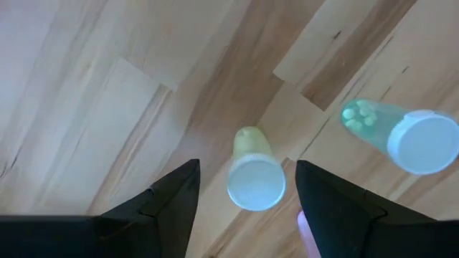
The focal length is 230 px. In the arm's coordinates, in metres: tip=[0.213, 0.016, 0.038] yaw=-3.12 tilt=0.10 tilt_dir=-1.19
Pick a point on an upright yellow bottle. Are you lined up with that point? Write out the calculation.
Upright yellow bottle: at (255, 178)
Where the gripper would land: (252, 171)
Error right in the image ≈ 0.000 m
Error up in the image ≈ 0.001 m
Image right, in the arm's axes = (cos(yaw), sin(yaw)) = (cos(-3.12), sin(-3.12)) = (-1.000, -0.022)
Image up, in the arm's axes = (-sin(yaw), cos(yaw)) = (0.022, -1.000)
Move = error right × image right + error up × image up = 0.000 × (-1.000, -0.022) + 0.001 × (0.022, -1.000) = (0.000, -0.001) m
Target = tip + move = (0.213, 0.016) + (0.000, -0.001) = (0.213, 0.015) m
Distance to move = √(0.000² + (-0.001)²) = 0.001 m
Lined up (within 0.02 m)? 0.001 < 0.02, so yes
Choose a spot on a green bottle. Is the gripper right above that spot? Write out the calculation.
Green bottle: at (400, 135)
Where the gripper would land: (252, 171)
Error right in the image ≈ 0.062 m
Error up in the image ≈ 0.020 m
Image right, in the arm's axes = (cos(yaw), sin(yaw)) = (cos(-3.12), sin(-3.12)) = (-1.000, -0.022)
Image up, in the arm's axes = (-sin(yaw), cos(yaw)) = (0.022, -1.000)
Move = error right × image right + error up × image up = 0.062 × (-1.000, -0.022) + 0.020 × (0.022, -1.000) = (-0.062, -0.021) m
Target = tip + move = (0.213, 0.016) + (-0.062, -0.021) = (0.151, -0.005) m
Distance to move = √((-0.062)² + (-0.021)²) = 0.065 m
Lined up (within 0.02 m)? 0.065 ≥ 0.02, so no
